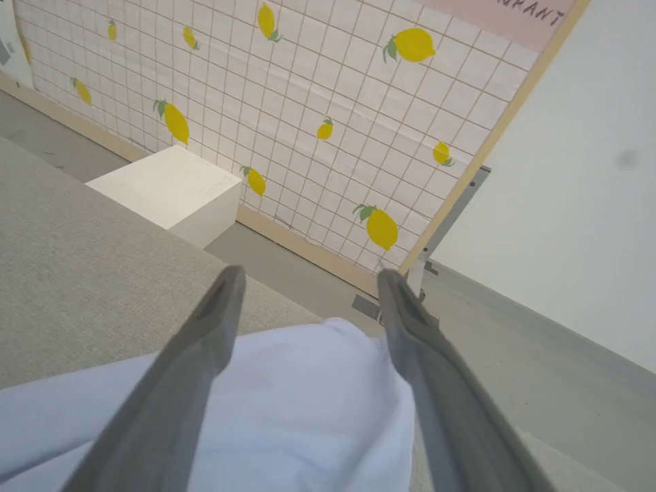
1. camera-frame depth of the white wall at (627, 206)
Around 0.767 meters
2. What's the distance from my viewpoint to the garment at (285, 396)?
Around 0.273 meters
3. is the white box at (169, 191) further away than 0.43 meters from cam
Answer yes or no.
Yes
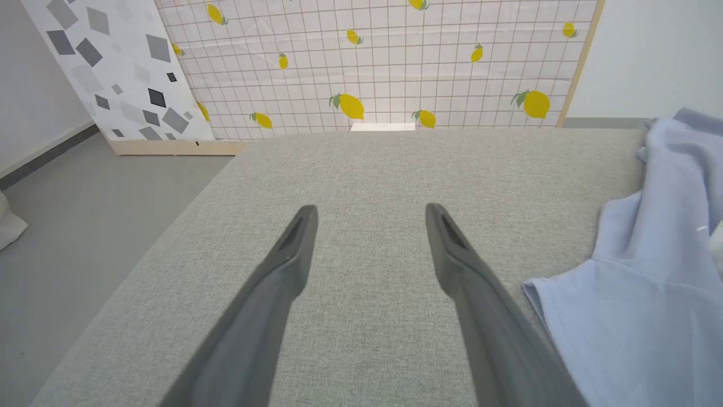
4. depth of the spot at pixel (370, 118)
Around 0.964 meters
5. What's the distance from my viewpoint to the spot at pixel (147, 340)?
Around 0.214 meters
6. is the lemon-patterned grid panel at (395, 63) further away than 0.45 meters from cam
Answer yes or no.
Yes
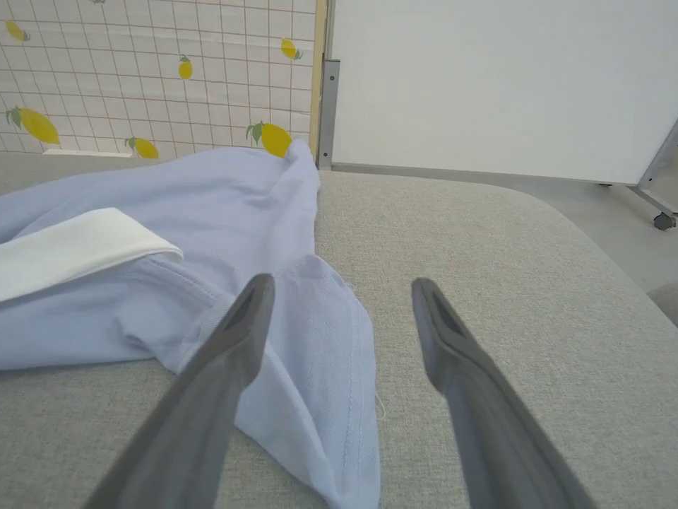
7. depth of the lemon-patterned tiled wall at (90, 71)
Around 0.761 meters
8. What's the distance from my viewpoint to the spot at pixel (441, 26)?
Around 0.917 meters
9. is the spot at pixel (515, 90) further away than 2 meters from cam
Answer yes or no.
No
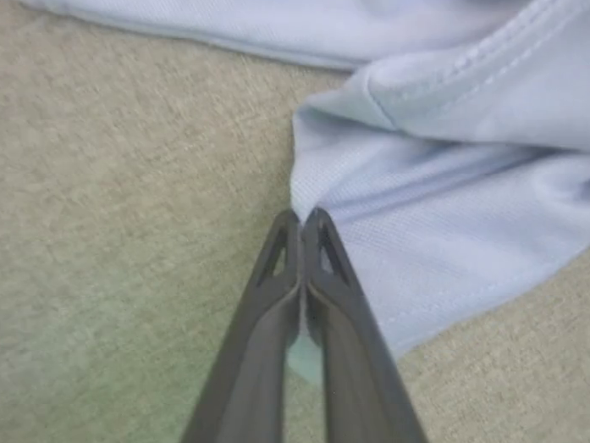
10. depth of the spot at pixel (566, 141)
Around 0.112 meters
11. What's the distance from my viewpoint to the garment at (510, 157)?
Around 0.122 meters
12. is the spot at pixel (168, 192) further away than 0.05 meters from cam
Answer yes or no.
Yes
